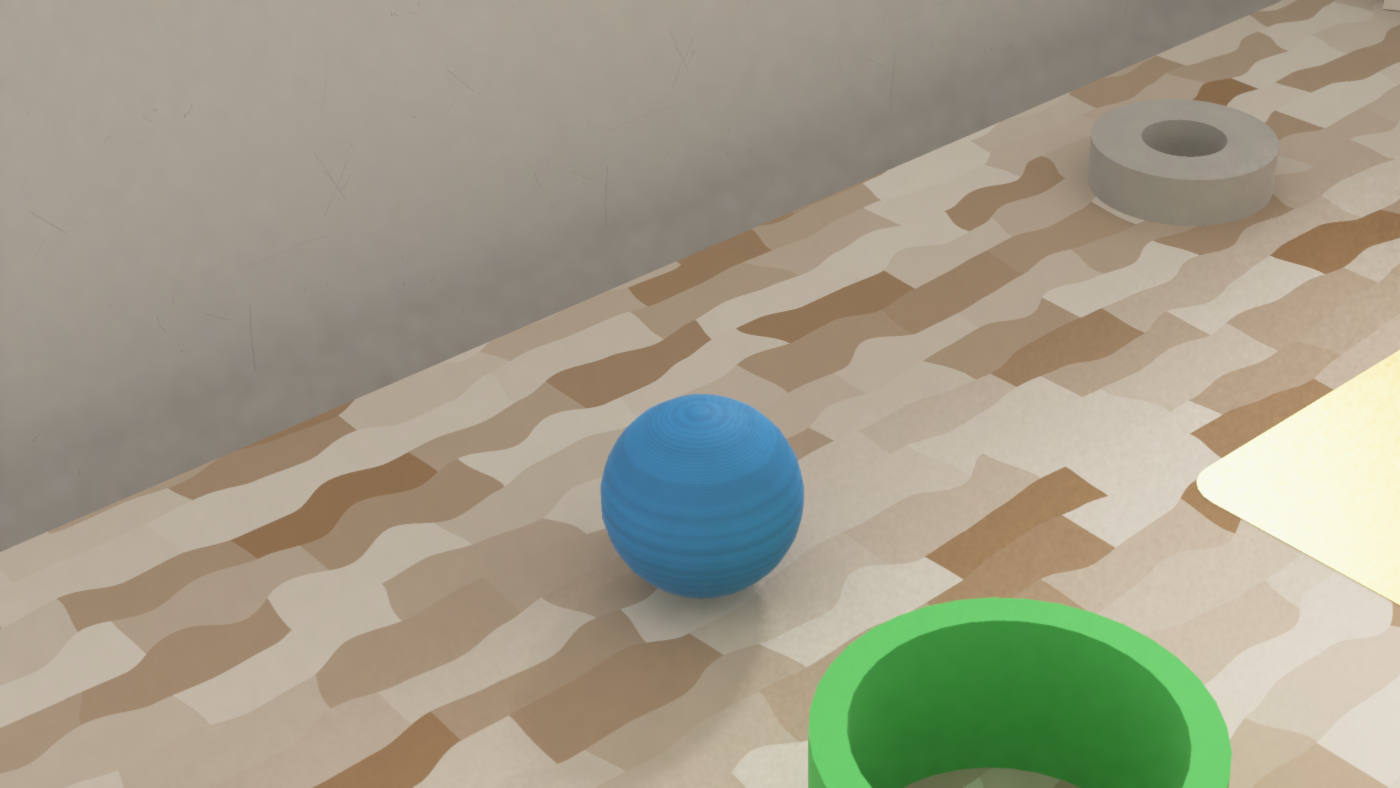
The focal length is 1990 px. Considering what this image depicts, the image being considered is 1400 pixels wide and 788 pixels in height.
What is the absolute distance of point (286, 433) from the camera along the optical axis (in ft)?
2.088

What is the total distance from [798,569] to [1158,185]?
247 millimetres

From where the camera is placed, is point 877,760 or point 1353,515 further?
point 1353,515

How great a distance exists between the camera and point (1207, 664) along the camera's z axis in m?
0.533

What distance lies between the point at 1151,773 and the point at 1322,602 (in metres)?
0.111

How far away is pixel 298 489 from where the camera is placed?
2.003ft

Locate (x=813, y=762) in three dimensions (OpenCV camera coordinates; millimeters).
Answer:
(25, 81, 438)

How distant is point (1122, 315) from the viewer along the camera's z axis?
2.245 ft

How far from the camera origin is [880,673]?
46.8 cm

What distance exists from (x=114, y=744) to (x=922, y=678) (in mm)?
210

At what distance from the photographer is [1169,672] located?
1.505 ft

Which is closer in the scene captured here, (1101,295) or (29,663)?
(29,663)

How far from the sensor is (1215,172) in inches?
28.76

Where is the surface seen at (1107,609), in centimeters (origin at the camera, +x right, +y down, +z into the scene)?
(11.3, 6.0, 55.3)

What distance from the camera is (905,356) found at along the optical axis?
666mm

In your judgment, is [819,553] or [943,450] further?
[943,450]

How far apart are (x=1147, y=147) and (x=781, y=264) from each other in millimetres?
149

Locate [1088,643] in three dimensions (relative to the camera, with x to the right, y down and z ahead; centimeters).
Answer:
(9.2, 5.9, 47.1)

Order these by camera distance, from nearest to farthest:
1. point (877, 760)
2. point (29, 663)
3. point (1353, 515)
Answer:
point (877, 760)
point (29, 663)
point (1353, 515)

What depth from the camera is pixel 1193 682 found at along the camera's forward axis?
0.456 metres

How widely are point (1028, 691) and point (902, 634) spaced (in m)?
0.039

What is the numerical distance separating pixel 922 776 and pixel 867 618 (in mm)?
64

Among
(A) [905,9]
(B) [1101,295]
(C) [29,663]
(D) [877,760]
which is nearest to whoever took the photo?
(D) [877,760]
